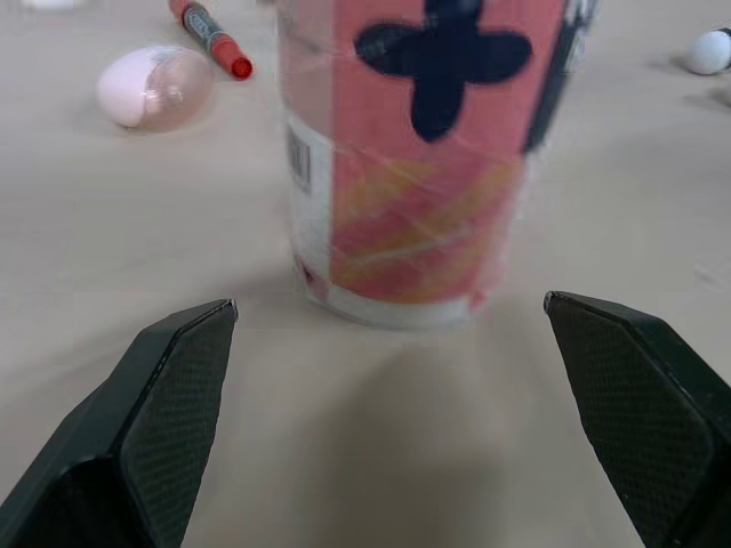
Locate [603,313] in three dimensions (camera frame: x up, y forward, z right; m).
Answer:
(-0.007, 0.080, 0.043)

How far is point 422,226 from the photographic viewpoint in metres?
0.104

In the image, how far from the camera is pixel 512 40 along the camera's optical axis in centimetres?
7.7

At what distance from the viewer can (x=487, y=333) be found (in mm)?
123

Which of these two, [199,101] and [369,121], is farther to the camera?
[199,101]

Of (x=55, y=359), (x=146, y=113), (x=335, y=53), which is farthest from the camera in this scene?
(x=146, y=113)

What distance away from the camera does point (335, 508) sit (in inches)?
3.45

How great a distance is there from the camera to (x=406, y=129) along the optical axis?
0.287 ft

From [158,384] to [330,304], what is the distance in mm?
70

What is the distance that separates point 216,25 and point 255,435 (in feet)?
0.889

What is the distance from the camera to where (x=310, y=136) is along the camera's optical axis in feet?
0.322

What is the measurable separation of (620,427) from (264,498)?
65 millimetres

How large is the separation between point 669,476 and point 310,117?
0.089 metres

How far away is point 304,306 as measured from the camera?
0.129 meters

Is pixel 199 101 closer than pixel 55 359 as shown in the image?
No

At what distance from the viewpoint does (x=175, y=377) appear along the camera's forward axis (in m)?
0.069

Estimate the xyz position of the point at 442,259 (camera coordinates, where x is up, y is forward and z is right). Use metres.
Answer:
(0.003, 0.112, 0.019)

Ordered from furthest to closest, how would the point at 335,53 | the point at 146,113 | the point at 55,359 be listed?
1. the point at 146,113
2. the point at 55,359
3. the point at 335,53

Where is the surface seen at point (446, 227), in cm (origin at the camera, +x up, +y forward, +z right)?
(1.1, 10.4, 1.9)

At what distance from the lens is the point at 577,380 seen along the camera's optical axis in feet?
0.293

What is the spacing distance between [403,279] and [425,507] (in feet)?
0.173

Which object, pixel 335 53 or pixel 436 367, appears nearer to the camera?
pixel 335 53
